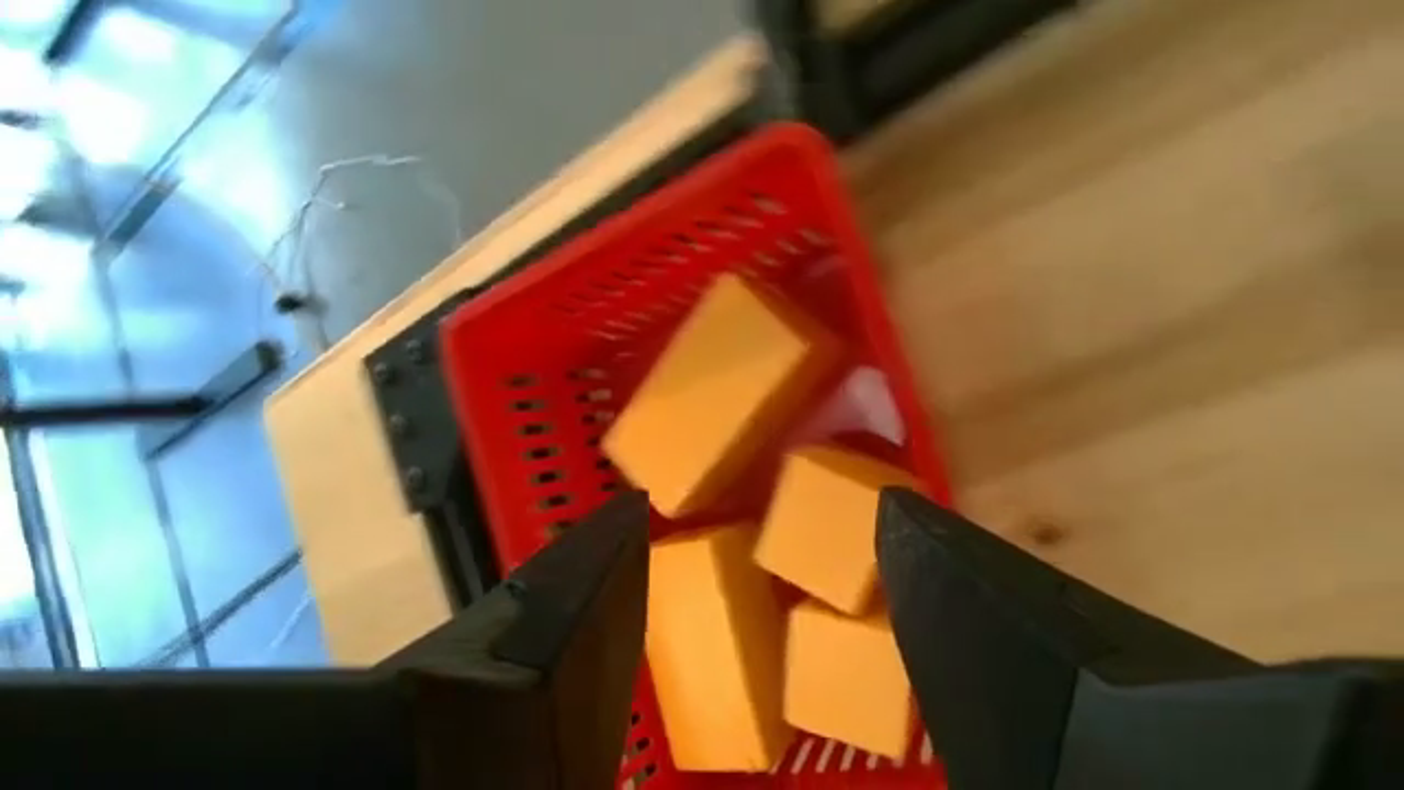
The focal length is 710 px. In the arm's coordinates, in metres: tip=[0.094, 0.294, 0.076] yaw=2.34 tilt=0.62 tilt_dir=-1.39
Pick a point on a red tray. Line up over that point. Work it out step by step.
Red tray: at (527, 376)
Going straight down, the gripper lands at: (912, 472)
Gap right in the picture ~ -0.103 m
Gap up in the picture ~ 0.024 m
Picture right, in the arm's axes = (cos(yaw), sin(yaw)) = (cos(2.34), sin(2.34)) = (-0.696, 0.718)
Picture up, in the arm's axes = (-sin(yaw), cos(yaw)) = (-0.718, -0.696)
Move = gap right * picture right + gap up * picture up = -0.103 * (-0.696, 0.718) + 0.024 * (-0.718, -0.696) = (0.054, -0.091) m
New position = tip + move = (0.094, 0.294) + (0.054, -0.091) = (0.148, 0.203) m
Length of the move = sqrt(0.054**2 + (-0.091)**2) = 0.106 m
Lined up before moving (within 0.02 m)? 0.106 >= 0.02, so no
